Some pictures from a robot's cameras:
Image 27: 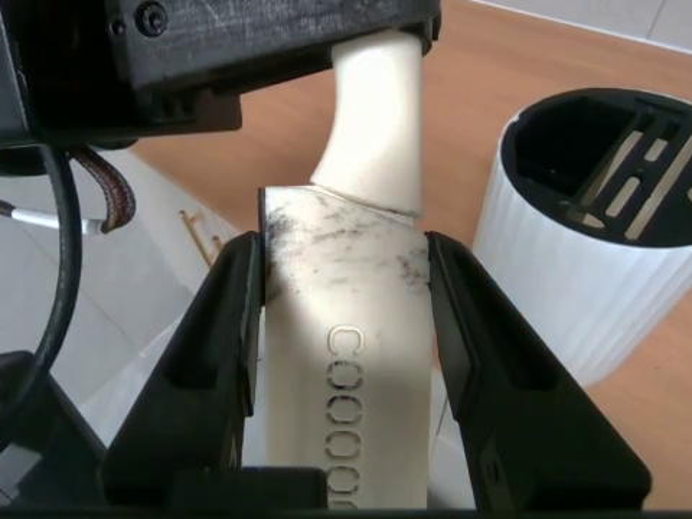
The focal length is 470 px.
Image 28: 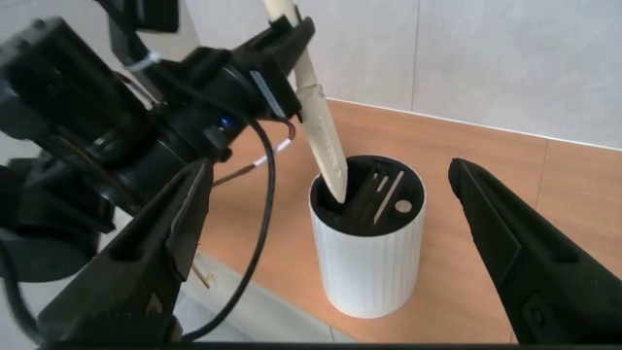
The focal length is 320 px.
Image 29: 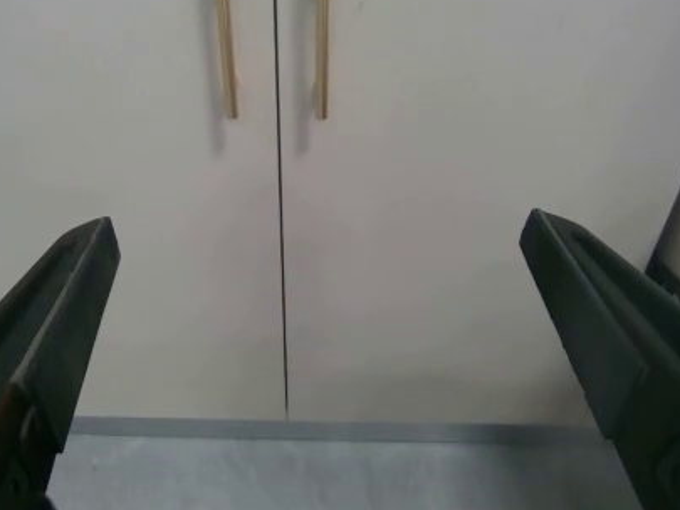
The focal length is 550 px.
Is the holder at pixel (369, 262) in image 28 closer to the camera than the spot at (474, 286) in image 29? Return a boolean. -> true
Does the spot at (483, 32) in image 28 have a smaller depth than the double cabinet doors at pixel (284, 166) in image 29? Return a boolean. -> false
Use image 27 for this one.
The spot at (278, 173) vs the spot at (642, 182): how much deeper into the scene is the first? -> about 328 mm
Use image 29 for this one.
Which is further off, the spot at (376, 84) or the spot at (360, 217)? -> the spot at (360, 217)
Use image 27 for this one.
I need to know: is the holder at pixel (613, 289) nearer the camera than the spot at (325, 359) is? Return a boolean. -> false
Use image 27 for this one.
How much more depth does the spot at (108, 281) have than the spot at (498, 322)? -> about 1010 mm
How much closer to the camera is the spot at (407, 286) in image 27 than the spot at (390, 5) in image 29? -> 323 mm
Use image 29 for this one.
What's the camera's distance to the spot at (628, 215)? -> about 598 mm
